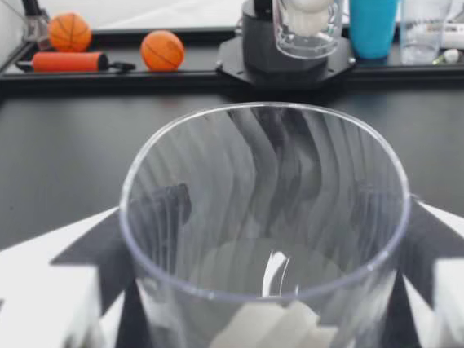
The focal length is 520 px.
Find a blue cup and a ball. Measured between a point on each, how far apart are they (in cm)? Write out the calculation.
Blue cup: pixel (373, 5), depth ≈ 73.7 cm
Ball: pixel (68, 29), depth ≈ 80.6 cm
Difference in the image plane ≈ 45.8 cm
Depth difference = 80.6 - 73.7 = 6.9 cm
Distance = √(difference in the image plane² + depth difference²) = √(45.8² + 6.9²) = 46.3 cm
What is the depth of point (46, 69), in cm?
75.8
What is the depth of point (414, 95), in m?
0.69
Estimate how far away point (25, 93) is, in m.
0.72
